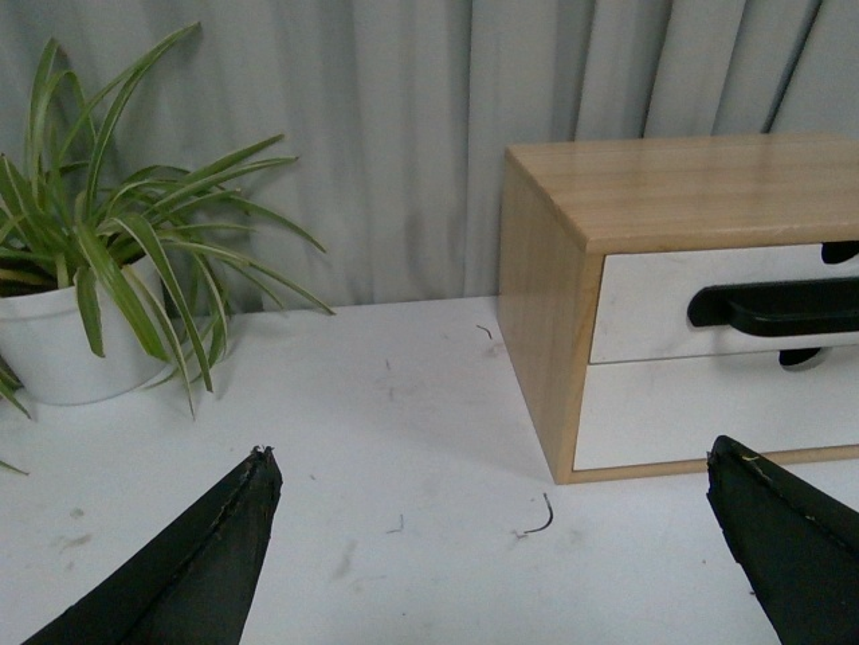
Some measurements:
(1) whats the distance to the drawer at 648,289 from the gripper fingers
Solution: about 0.268 m
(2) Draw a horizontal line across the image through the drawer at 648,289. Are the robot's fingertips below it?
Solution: yes
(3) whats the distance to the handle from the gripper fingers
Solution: about 0.314 m
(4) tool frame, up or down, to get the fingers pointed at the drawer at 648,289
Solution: down
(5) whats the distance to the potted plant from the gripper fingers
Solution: about 0.435 m
